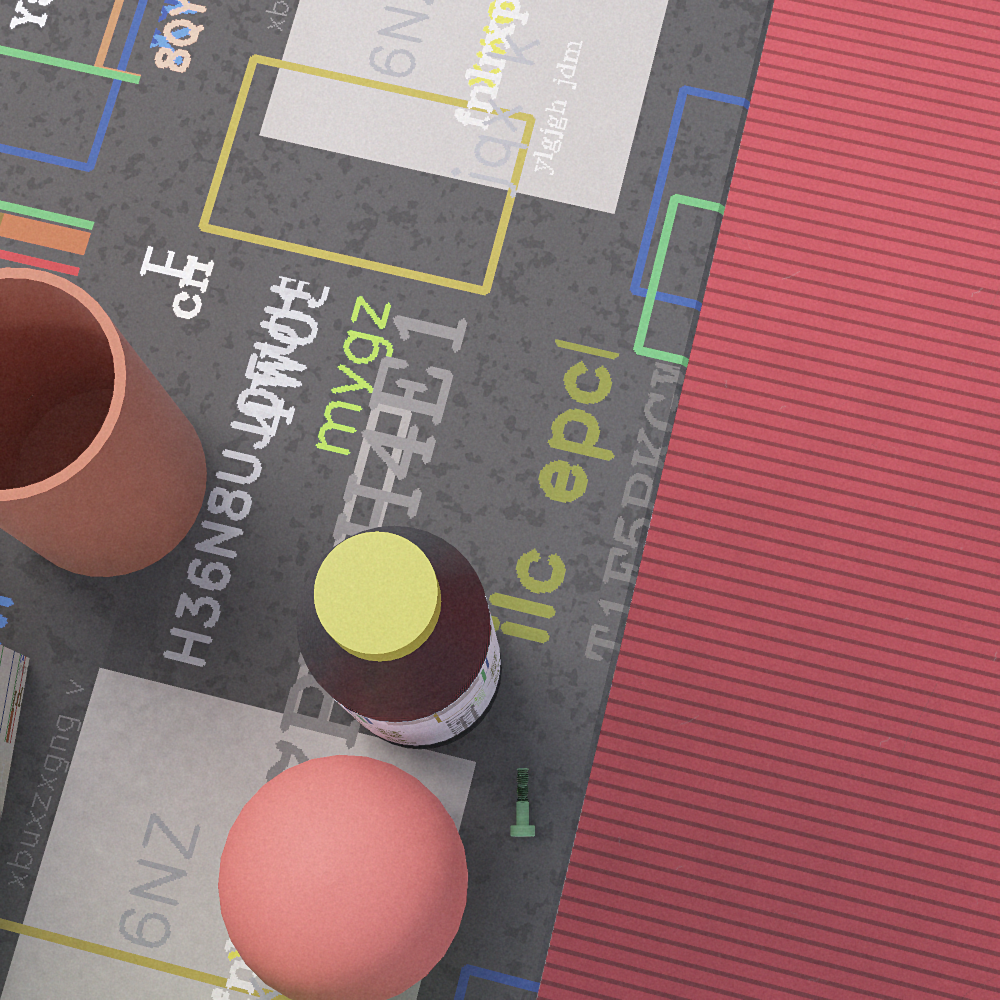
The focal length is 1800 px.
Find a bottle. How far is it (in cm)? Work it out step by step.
Position in the image: (401, 636)
Edge pixels: (338, 703), (472, 568)
Span in pixels = √((472 − 338)² + (703 − 568)²) = 190 px
Real span ≈ 5.0 cm
Depth = focal length × real span / span in pixels = 1800 × 5.0 / 190 = 47.4 cm
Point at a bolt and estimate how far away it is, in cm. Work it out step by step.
Position in the image: (522, 807)
Edge pixels: (522, 768), (522, 836)
Span in pixels = 836 − 768 = 68 px
Real span ≈ 2.1 cm
Depth = focal length × real span / span in pixels = 1800 × 2.1 / 68 = 55.6 cm
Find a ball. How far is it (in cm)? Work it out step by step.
Position in the image: (342, 880)
Edge pixels: (219, 877), (467, 877)
Span in pixels = 467 − 219 = 248 px
Real span ≈ 7.0 cm
Depth = focal length × real span / span in pixels = 1800 × 7.0 / 248 = 50.8 cm
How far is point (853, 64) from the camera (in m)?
1.603
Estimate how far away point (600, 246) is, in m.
0.600
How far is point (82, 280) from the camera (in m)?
0.604
